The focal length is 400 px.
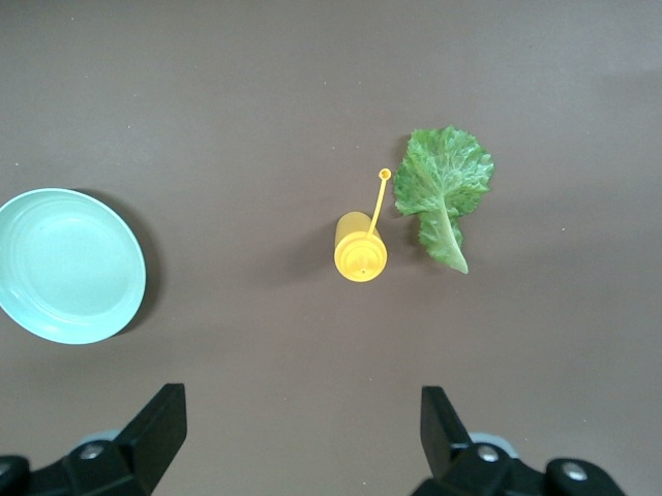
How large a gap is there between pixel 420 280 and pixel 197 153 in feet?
1.040

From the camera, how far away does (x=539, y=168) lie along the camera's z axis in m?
0.478

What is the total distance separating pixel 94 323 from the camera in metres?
0.516

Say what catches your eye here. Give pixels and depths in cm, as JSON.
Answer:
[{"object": "ruffled green lettuce leaf", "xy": [445, 190], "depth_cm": 46.6}]

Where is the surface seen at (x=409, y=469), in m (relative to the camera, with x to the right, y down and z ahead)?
(0.109, 0.319, 0.575)

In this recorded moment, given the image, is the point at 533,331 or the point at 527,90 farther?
the point at 533,331

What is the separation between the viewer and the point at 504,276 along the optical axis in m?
0.509

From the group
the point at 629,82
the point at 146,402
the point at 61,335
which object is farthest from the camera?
the point at 146,402

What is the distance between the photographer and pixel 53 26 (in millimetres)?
450

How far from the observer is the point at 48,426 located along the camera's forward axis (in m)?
0.565

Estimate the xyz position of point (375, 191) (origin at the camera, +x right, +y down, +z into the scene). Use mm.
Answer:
(52, -70, 487)

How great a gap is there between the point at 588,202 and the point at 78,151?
0.624 m

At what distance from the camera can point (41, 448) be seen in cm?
57.4

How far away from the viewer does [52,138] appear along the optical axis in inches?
18.77

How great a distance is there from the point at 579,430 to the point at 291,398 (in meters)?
0.408

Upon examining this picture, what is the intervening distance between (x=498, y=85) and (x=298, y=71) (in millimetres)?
230

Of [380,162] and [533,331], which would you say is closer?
[380,162]

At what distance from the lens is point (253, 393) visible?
55.0 centimetres
